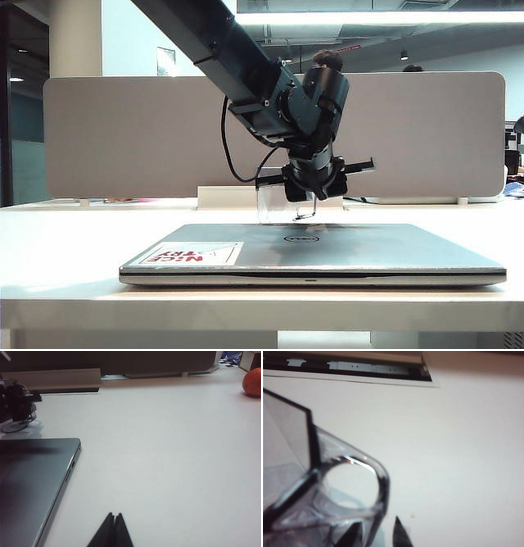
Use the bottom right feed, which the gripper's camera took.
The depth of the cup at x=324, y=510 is 0.166m.
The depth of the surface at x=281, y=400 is 0.236m.
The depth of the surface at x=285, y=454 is 0.187m.
